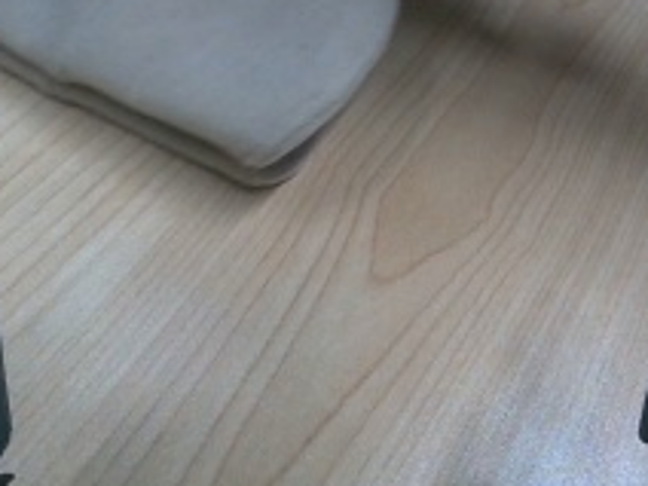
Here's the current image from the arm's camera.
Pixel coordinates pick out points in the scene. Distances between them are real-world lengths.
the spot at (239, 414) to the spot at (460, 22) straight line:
14.2 cm
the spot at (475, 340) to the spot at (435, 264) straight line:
1.9 cm
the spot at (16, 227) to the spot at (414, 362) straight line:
8.6 cm
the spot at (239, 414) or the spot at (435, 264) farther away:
The spot at (435, 264)
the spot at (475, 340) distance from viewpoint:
13.3 cm
